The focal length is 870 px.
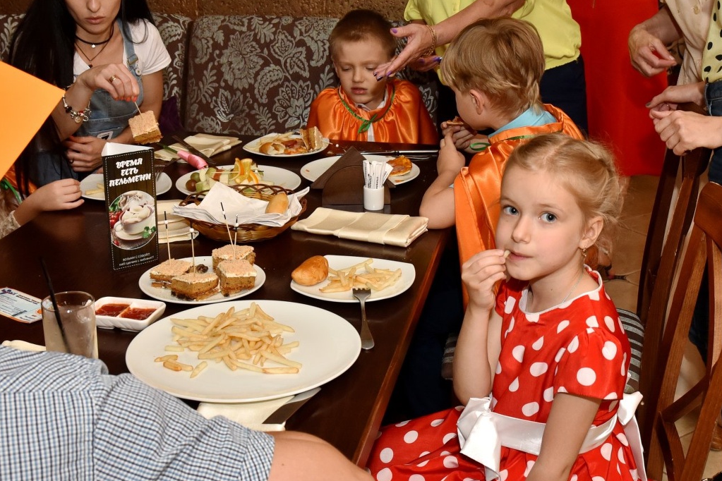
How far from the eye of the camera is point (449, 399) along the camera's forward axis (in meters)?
2.41

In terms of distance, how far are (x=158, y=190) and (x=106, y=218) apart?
0.21 metres

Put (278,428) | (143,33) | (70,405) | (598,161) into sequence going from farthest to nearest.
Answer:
(143,33)
(598,161)
(278,428)
(70,405)

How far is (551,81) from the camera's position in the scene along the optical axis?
3058 millimetres

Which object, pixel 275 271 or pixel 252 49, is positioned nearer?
pixel 275 271

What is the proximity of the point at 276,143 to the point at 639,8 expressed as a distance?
5.46 feet

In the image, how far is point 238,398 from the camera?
1.27 meters

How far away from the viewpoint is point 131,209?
5.72 feet

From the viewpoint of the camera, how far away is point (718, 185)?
5.06 ft

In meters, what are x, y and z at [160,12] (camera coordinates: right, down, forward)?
(-0.93, -1.06, 4.05)

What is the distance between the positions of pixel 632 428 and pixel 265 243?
2.81 ft

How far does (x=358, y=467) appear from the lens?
1.07m

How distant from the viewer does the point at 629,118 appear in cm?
352

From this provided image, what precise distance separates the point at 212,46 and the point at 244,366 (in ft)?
8.59

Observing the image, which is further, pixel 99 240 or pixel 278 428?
pixel 99 240

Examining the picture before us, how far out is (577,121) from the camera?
3173 mm

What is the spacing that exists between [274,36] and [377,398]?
264 cm

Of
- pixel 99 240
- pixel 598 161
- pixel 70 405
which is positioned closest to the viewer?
pixel 70 405

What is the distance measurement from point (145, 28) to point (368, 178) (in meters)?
1.41

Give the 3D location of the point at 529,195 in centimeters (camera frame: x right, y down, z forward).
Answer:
(30, -8, 154)

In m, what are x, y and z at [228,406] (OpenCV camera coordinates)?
(-0.19, 0.24, 1.29)

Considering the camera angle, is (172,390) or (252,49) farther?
(252,49)

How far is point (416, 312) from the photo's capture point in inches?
63.1
